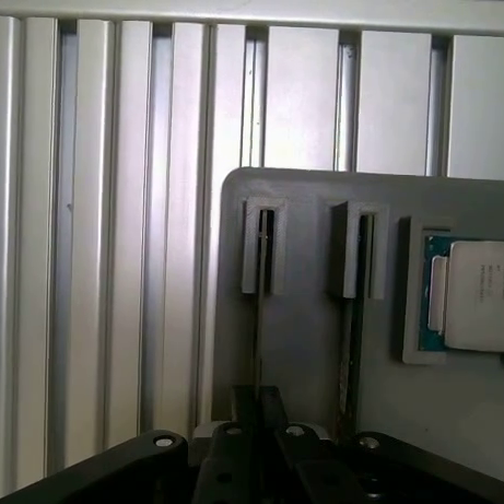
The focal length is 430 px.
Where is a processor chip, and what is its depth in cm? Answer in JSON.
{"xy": [488, 296], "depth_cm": 16.3}
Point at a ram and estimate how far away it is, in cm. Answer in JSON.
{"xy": [258, 317], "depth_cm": 17.0}
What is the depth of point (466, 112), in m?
0.18
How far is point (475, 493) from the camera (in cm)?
8.0
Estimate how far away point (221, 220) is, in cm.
17.7
